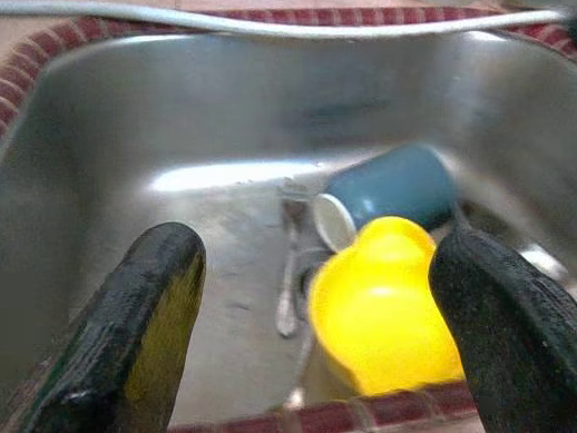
* **the spot at [574, 288] distance from viewpoint (m):** 0.339
* **the yellow cup at [390, 307] depth (from camera) (m):** 0.295
* **greater camera distance (the spot at [91, 343], the spot at [98, 28]):** spot at [98, 28]
* **nearest pick (the spot at [515, 242], the spot at [64, 75]):** spot at [64, 75]
* **camera-to-fork at [290, 258] distance (m):** 0.376
* **the spot at [301, 397] distance from viewpoint (m):** 0.288
* **the spot at [218, 135] distance from lens (m):** 0.401
